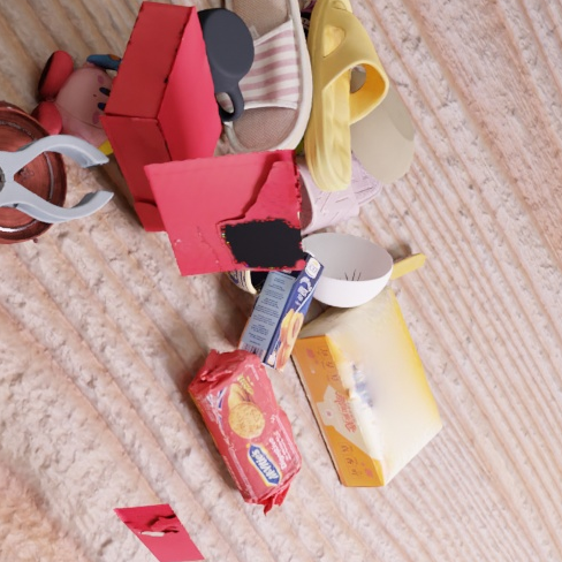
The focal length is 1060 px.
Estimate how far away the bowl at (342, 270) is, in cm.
122.9
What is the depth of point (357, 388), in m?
1.20
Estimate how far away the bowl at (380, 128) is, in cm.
131.9
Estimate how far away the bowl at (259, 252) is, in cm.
114.5
